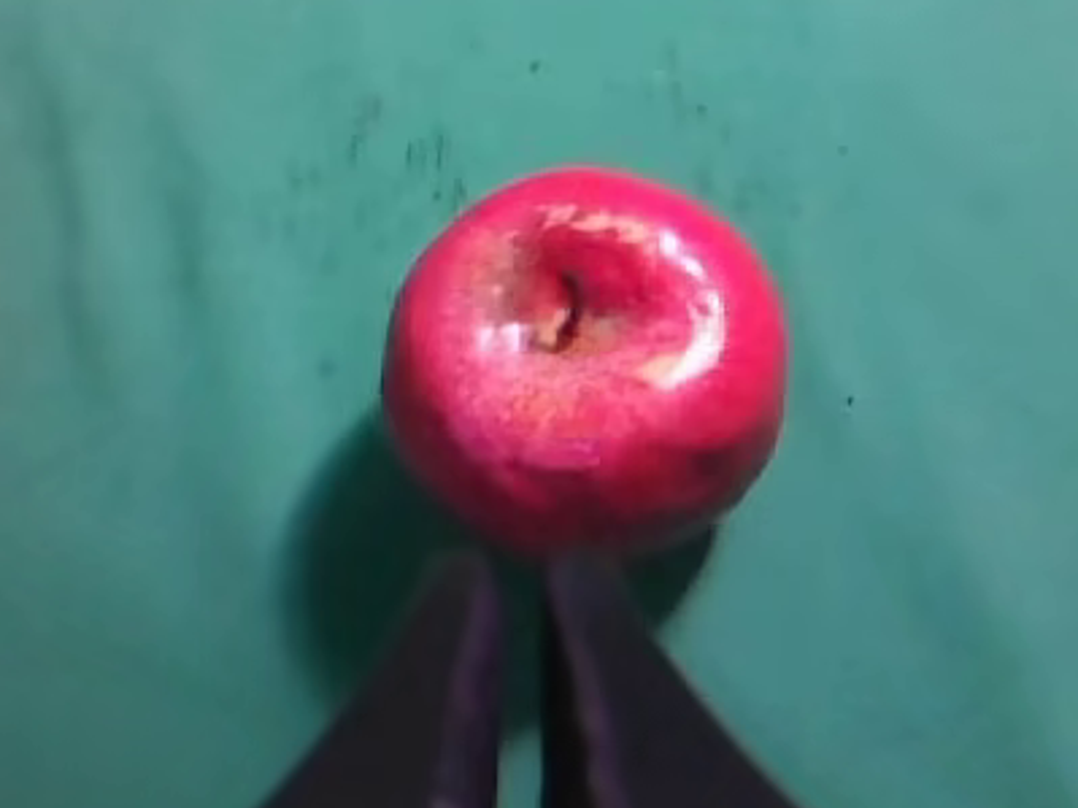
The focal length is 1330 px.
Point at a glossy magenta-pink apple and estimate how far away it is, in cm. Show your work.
Position in the image: (587, 360)
Edge pixels: (387, 360), (787, 360)
Span in the image = 787 - 387 = 400 px
Physical span: about 7.2 cm
Distance from the camera = focal length * physical span / span in the image = 1330 * 7.2 / 400 = 23.9 cm
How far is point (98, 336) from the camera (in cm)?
31.7
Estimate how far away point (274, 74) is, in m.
0.34
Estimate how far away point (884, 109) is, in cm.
31.8
